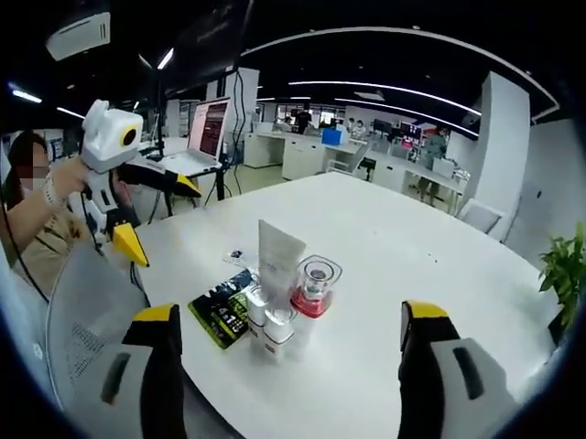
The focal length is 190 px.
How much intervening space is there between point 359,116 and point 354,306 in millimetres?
5930

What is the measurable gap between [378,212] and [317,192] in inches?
10.90

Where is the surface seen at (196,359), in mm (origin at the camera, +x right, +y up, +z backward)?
(-136, -202, -199)

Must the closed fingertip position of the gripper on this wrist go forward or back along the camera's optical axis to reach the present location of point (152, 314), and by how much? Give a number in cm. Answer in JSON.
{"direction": "back", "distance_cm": 5.1}

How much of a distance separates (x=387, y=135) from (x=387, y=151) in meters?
1.450

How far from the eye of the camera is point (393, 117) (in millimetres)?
4487

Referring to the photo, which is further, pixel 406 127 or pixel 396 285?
pixel 406 127

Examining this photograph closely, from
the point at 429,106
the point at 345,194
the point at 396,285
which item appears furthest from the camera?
the point at 429,106

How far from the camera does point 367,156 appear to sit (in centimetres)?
225.9

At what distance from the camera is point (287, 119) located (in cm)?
474.9

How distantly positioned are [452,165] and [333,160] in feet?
5.912

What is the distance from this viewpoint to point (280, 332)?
0.572 ft

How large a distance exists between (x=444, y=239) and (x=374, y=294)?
1.586ft

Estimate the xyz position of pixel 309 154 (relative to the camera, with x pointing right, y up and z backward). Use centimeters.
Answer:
(28.0, 98.0, -275.4)

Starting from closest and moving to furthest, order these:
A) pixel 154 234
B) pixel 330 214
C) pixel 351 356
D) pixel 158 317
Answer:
pixel 158 317
pixel 351 356
pixel 154 234
pixel 330 214

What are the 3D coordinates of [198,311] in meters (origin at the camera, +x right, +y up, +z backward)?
(-0.158, -0.156, -0.275)

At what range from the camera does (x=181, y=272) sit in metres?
0.352

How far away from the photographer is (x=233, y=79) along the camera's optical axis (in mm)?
3292

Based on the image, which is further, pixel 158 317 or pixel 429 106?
pixel 429 106

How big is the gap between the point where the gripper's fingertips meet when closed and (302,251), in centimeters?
5.4

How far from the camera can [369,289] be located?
1.181ft

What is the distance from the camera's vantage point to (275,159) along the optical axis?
3.787 meters

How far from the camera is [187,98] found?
12.589ft

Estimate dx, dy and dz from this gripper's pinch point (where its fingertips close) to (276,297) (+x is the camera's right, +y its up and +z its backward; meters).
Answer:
(-0.026, -0.028, -0.067)

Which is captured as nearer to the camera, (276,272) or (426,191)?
(276,272)

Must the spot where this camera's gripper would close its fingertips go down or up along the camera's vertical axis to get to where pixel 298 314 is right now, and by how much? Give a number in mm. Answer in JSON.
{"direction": "down", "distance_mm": 40}

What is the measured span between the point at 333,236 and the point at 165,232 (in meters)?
0.480
